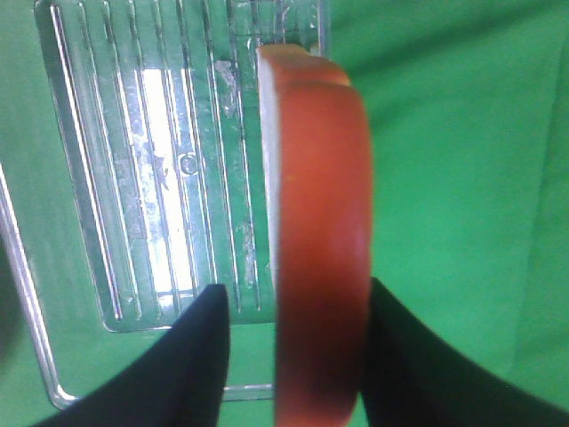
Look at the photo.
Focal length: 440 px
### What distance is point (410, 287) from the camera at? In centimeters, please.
Its depth is about 25.0cm.

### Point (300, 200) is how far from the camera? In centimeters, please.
Approximately 8.2cm.

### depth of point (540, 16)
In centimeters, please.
Maybe 20.8cm.

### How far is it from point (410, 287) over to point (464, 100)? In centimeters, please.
About 10.4cm, straight-line.

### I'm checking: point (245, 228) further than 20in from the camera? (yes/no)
No

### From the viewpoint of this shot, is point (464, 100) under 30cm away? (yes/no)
Yes

